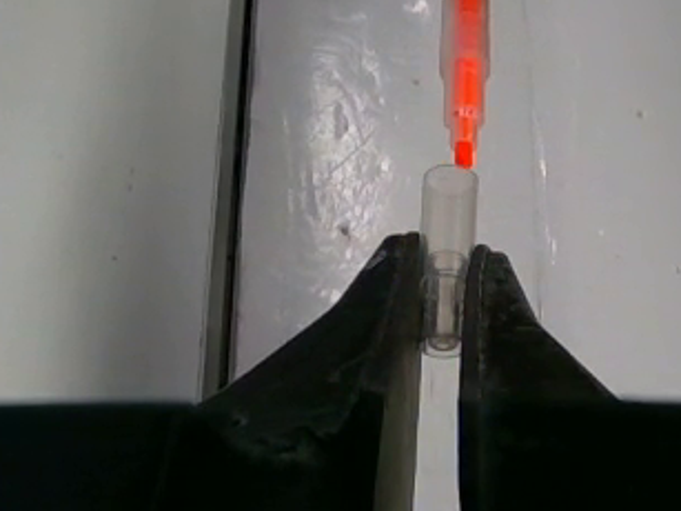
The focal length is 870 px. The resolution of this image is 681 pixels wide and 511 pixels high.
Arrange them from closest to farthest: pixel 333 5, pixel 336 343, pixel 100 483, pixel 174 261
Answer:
pixel 100 483 < pixel 336 343 < pixel 174 261 < pixel 333 5

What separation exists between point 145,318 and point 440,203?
0.763 feet

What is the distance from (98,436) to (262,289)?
1.114ft

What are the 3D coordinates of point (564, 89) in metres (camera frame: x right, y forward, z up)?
(0.122, 0.461, 0.090)

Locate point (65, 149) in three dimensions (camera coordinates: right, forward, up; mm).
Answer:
(-108, 365, 43)

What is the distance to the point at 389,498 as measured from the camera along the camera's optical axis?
8.7 cm

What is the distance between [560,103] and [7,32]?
26.7cm

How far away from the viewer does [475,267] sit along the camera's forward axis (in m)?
0.130

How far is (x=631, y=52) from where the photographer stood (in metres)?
0.485

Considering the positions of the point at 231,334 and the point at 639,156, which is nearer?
the point at 231,334

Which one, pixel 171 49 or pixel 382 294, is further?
pixel 171 49

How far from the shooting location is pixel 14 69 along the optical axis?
36.6 cm

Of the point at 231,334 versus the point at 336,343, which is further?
the point at 231,334

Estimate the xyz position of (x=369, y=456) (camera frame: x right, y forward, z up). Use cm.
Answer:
(0.3, 7.4, -1.6)

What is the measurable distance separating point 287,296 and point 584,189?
0.175m

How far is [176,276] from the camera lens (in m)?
0.369

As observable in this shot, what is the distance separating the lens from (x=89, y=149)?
14.52 inches

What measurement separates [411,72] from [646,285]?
0.168 meters

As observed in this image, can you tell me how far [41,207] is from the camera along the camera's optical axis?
14.08 inches

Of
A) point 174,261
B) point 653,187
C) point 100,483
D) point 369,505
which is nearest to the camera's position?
point 100,483

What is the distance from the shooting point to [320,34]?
16.16 inches

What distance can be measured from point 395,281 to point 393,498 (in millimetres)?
43

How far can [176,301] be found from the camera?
0.367 m
